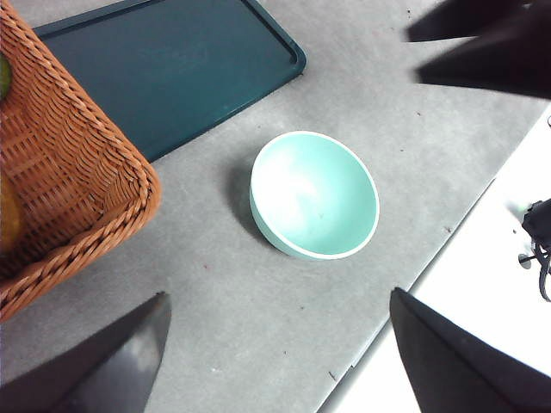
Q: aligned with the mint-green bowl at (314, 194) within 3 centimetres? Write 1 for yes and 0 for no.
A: 0
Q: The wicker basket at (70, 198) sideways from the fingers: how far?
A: 16.6 centimetres left
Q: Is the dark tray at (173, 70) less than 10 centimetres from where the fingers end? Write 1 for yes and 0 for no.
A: 0
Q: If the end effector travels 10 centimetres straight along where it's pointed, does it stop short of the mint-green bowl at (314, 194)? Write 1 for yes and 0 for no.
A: 1
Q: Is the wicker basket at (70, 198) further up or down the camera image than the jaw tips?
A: up
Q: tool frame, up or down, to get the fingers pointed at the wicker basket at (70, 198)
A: down
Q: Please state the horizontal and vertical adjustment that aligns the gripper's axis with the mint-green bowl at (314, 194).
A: 3.3 centimetres right / 5.9 centimetres down
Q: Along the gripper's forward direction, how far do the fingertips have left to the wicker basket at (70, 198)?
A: about 18.4 centimetres
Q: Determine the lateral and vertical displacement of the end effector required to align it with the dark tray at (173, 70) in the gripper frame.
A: 11.0 centimetres left / 6.2 centimetres up
